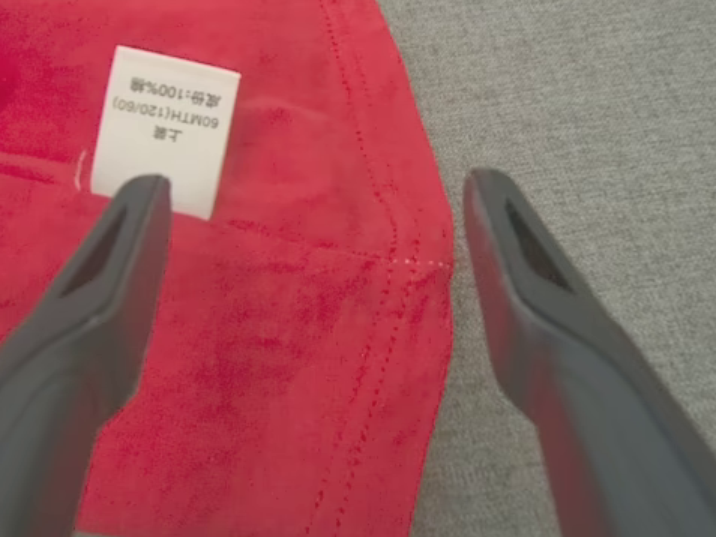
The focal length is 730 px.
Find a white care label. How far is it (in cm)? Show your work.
Location: (171, 93)
Opposite edges: (101, 118), (226, 146)
Size in pixels = √((226 - 101)² + (146 - 118)²) = 128 px
Physical size ≈ 2.6 cm
Distance = focal length × physical size / size in pixels = 730 × 2.6 / 128 = 14.8 cm
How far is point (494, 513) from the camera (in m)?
0.147
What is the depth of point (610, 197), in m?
0.180
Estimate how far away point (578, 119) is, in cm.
19.3
